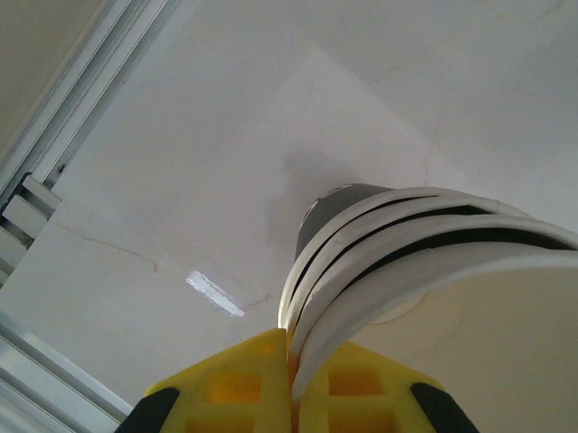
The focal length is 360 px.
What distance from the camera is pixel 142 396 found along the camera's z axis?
26.8 centimetres

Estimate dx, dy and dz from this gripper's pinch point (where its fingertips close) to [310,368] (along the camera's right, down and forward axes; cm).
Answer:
(0.2, -0.6, -2.6)

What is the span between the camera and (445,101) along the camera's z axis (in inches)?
9.10

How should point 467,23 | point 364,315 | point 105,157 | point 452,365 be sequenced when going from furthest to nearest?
point 105,157 > point 467,23 > point 452,365 > point 364,315

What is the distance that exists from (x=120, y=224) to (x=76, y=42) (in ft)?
0.440

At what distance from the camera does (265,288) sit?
253 mm

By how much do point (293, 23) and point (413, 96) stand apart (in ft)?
0.299

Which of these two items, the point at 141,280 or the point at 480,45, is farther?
the point at 141,280

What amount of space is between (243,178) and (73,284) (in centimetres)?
14.9

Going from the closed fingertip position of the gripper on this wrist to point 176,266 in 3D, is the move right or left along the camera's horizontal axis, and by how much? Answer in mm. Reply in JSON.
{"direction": "left", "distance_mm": 82}

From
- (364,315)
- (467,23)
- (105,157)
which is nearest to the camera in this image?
(364,315)

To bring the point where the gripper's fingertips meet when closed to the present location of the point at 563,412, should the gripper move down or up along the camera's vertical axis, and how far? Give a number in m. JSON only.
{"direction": "down", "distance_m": 0.020}

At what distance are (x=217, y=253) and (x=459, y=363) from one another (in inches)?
6.70

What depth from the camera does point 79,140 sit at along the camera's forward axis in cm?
25.4

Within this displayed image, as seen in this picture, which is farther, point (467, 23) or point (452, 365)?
point (467, 23)

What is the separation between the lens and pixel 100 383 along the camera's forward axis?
0.879ft

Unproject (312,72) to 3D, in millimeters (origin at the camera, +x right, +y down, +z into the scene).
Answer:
(15, -94, 232)

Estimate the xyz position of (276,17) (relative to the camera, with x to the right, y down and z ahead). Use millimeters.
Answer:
(-8, -129, 229)

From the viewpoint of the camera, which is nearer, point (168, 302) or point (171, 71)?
point (171, 71)

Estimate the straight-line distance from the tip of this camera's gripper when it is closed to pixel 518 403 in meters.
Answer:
0.073

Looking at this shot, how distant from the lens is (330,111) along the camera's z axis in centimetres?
23.5

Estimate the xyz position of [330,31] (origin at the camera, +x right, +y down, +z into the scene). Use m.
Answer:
(0.027, -0.120, 0.228)

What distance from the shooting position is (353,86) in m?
0.232

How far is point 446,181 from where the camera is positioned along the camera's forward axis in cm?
23.8

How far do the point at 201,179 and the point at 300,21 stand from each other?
0.123 metres

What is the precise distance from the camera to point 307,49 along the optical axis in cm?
23.1

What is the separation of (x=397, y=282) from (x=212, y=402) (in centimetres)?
4.0
